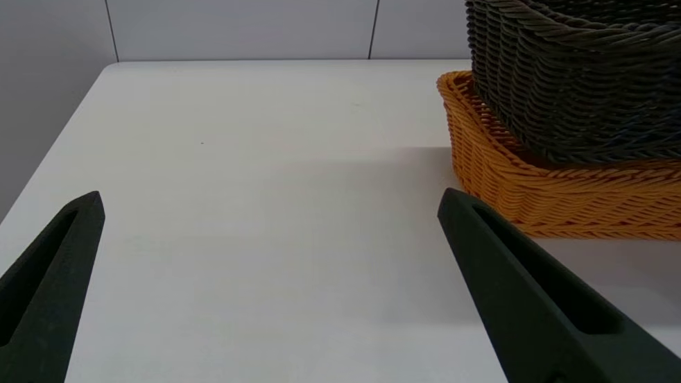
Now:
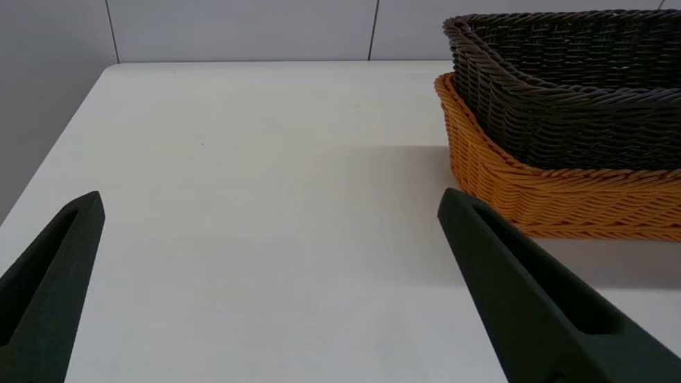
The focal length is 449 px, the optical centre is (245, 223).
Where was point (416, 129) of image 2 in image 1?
[418, 130]
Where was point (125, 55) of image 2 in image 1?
[124, 54]
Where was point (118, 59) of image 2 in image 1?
[117, 58]
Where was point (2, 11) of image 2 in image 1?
[1, 9]
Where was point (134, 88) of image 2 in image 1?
[133, 87]
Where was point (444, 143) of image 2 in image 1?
[446, 144]
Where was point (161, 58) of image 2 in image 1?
[161, 57]
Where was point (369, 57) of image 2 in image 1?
[369, 56]
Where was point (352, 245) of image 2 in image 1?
[353, 244]
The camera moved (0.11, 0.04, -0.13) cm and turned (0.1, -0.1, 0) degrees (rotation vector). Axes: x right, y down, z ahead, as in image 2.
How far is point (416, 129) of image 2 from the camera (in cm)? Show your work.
In image 1: (418, 130)
Lens distortion: small
With the camera's turn undone = (418, 130) rotated by (-0.1, 0.1, 0) degrees = (419, 131)
Disparity in x = 419 - 416 = 3 px, too small to triangulate
Estimated depth ≈ 54.9 cm
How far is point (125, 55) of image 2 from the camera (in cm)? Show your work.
In image 1: (124, 54)
Lens distortion: small
With the camera's turn undone = (124, 54) rotated by (-0.1, 0.1, 0) degrees = (125, 55)
Disparity in x = 125 - 125 = 0 px, too small to triangulate
Estimated depth ≈ 69.4 cm
